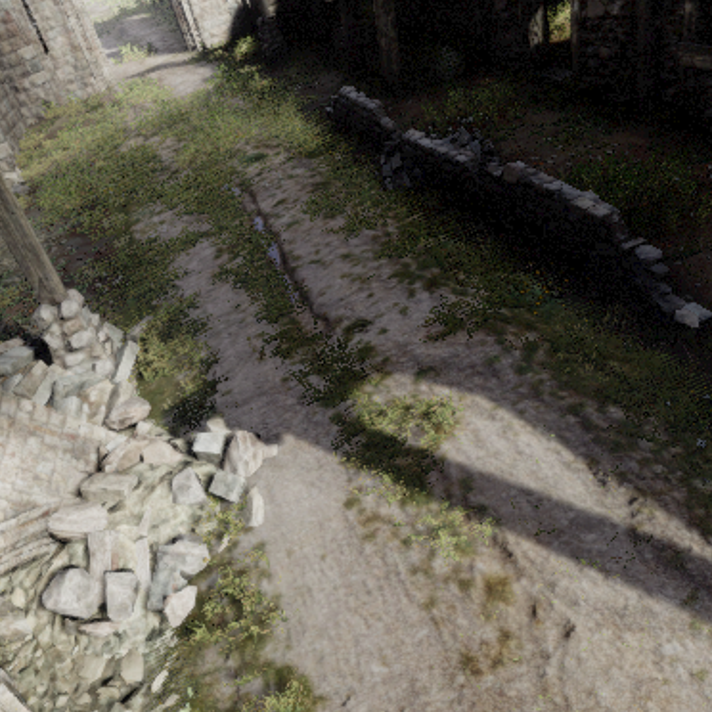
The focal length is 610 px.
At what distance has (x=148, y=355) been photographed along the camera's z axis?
777 centimetres

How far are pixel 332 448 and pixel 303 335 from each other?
6.09 ft

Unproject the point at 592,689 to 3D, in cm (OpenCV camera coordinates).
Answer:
(139, 202, 411)

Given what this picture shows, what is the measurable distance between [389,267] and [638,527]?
4.41 metres

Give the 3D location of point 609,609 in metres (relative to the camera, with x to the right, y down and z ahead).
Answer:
(1.61, 1.66, 4.45)

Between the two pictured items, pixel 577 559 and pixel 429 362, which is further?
pixel 429 362

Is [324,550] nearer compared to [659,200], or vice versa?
[324,550]

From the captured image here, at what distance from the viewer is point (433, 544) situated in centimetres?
500

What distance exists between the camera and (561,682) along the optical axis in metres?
4.17

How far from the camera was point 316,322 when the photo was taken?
25.2ft

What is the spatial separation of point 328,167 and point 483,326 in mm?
5816

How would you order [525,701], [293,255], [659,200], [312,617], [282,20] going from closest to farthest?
1. [525,701]
2. [312,617]
3. [659,200]
4. [293,255]
5. [282,20]

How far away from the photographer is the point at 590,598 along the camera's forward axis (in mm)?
4519

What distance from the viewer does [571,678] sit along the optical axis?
164 inches

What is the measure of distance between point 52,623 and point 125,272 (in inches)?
244

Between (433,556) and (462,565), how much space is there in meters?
0.22

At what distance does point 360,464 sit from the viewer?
572 centimetres

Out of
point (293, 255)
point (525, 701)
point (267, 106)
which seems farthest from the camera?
point (267, 106)

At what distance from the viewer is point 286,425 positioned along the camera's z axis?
6296 millimetres

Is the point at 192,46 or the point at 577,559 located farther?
the point at 192,46

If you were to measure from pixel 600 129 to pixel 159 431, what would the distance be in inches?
324

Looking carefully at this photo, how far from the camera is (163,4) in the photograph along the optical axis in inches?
1273

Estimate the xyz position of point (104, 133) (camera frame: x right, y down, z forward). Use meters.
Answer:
(-6.91, -6.12, 15.59)
